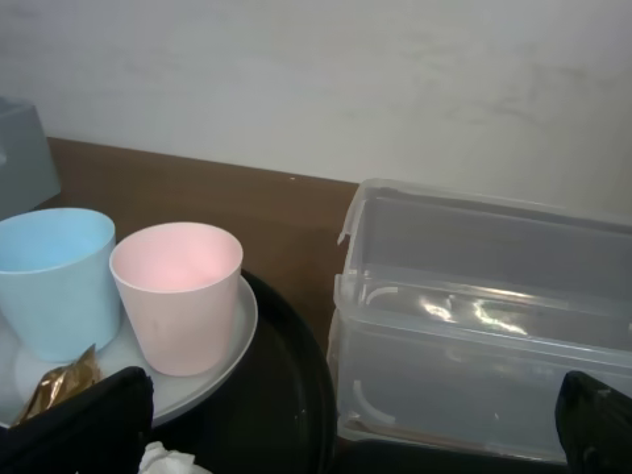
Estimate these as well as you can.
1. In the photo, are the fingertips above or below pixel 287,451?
Above
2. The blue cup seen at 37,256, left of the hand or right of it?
Left
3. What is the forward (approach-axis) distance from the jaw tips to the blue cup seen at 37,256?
179 millimeters
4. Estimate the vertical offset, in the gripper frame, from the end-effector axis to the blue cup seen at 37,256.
59 millimeters down
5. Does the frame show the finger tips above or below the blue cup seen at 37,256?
Below
